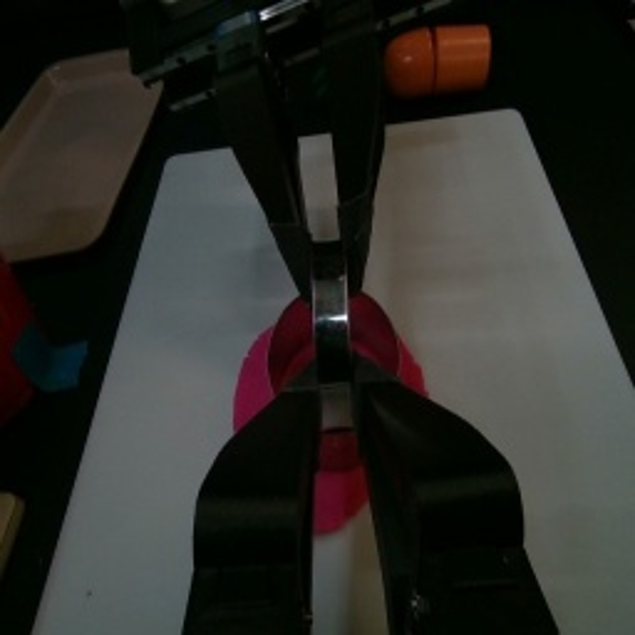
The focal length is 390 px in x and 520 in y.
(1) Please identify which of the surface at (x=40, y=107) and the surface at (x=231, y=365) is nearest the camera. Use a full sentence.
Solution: In this photo, of the surface at (x=40, y=107) and the surface at (x=231, y=365), the one closer to the camera is the surface at (x=231, y=365).
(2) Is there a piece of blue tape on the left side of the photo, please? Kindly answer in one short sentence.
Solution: Yes, there is a piece of what looks like blue tape on the left side.
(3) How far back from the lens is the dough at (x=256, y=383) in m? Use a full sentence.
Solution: The camera sees the dough at (x=256, y=383) at a depth of 0.186 m.
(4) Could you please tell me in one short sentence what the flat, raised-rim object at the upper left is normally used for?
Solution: It is a tray, normally used for holding or carrying things.
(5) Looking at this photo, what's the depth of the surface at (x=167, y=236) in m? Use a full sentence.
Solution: From the lens, the surface at (x=167, y=236) is about 0.263 m away.
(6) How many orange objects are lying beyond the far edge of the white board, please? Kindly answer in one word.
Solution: One
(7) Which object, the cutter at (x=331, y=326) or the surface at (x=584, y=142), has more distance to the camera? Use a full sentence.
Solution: Out of the cutter at (x=331, y=326) and the surface at (x=584, y=142), the one further from the camera is the surface at (x=584, y=142).
